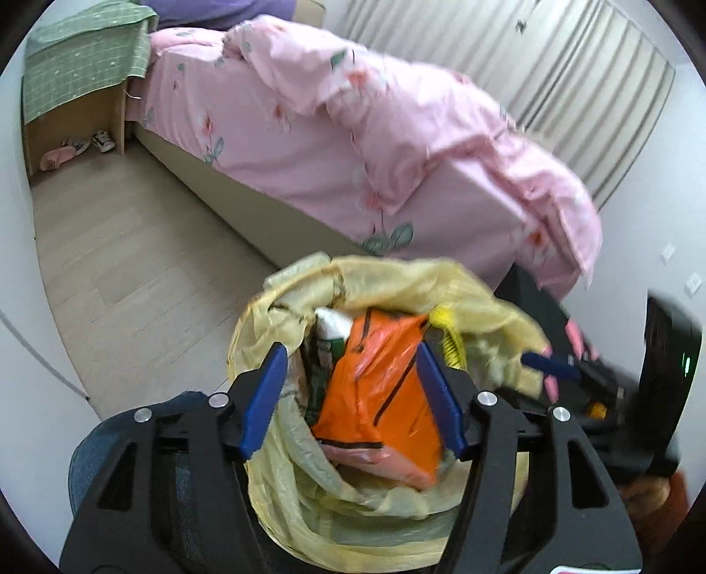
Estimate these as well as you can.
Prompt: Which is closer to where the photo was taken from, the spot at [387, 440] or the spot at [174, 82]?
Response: spot at [387, 440]

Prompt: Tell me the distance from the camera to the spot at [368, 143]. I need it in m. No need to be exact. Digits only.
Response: 0.40

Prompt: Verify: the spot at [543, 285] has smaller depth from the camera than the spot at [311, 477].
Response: No

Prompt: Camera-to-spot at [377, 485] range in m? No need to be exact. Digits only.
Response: 0.15

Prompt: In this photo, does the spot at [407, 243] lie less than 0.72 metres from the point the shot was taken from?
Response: Yes

